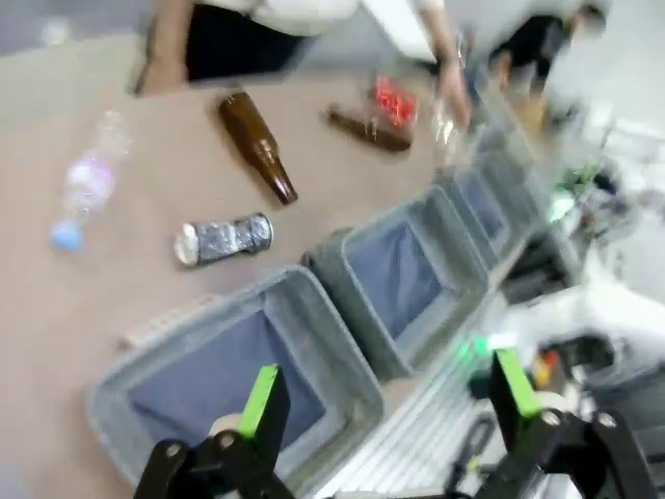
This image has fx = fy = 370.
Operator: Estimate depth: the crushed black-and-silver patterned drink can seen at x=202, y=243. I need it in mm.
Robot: 403 mm
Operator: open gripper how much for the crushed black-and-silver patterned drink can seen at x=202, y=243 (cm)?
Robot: 4.2 cm
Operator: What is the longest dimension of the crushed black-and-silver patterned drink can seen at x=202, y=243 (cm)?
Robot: 12.2 cm
